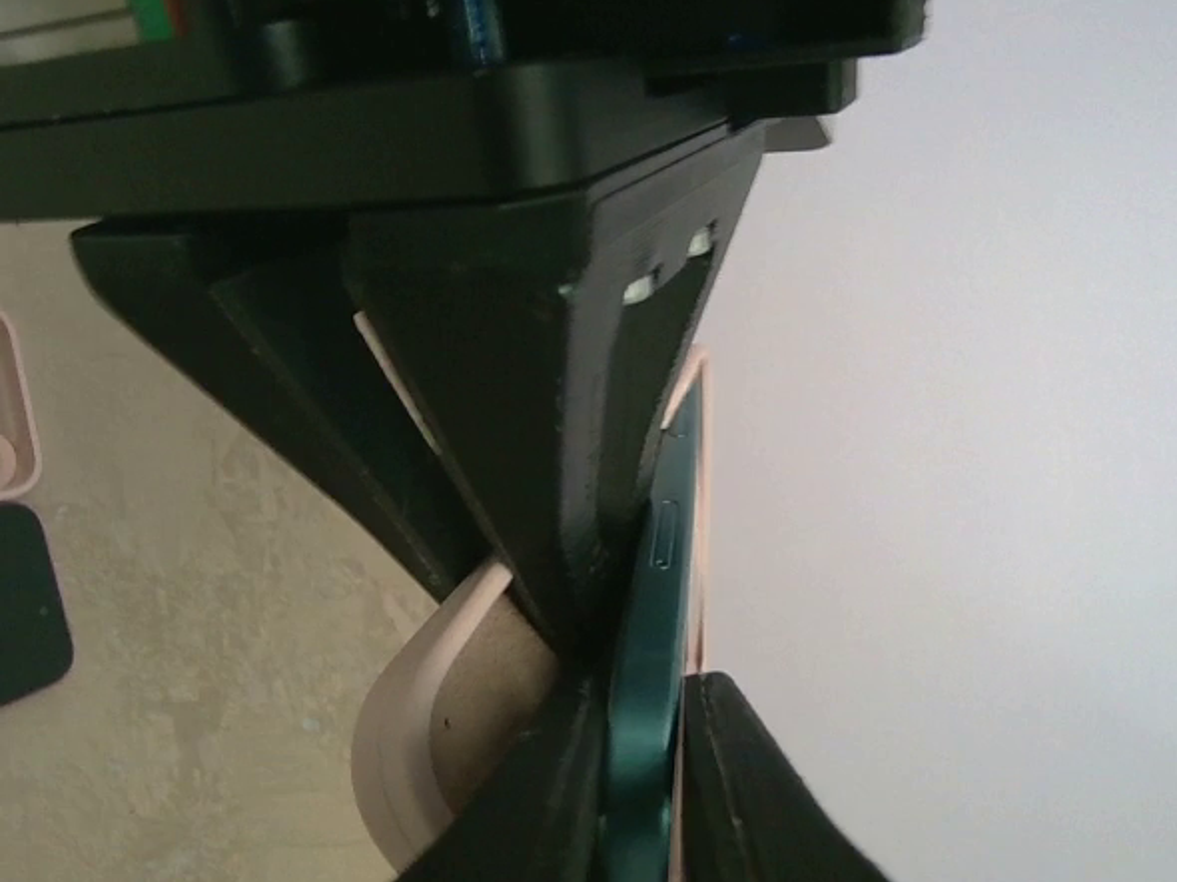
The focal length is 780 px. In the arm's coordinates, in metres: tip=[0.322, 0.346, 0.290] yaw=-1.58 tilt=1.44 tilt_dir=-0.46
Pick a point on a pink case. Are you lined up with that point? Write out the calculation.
Pink case: pixel (20, 445)
Spot straight below the gripper: (515, 725)
Offset right in the image ~ 0.068 m (measured parallel to the ground, though from here the point appears left of the landing spot)
Offset up in the image ~ 0.145 m
Image right, in the arm's axes = (cos(yaw), sin(yaw)) = (cos(-1.58), sin(-1.58)) = (-0.009, -1.000)
Image up, in the arm's axes = (-sin(yaw), cos(yaw)) = (1.000, -0.009)
Move = offset right * image right + offset up * image up = 0.068 * (-0.009, -1.000) + 0.145 * (1.000, -0.009) = (0.144, -0.069) m
Target = tip + move = (0.322, 0.346) + (0.144, -0.069) = (0.466, 0.277) m
Distance to move = sqrt(0.144**2 + (-0.069)**2) = 0.160 m
Lined up (within 0.02 m)? 0.160 >= 0.02, so no
